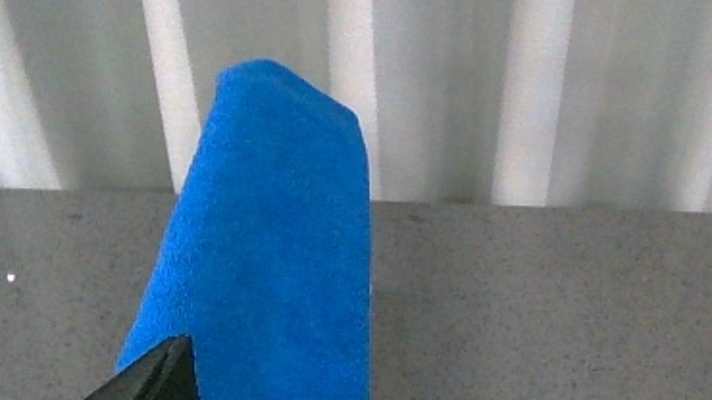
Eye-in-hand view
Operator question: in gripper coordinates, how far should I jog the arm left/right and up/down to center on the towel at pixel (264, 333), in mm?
72 to the left and 118 down

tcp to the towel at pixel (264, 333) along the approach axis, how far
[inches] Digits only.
6

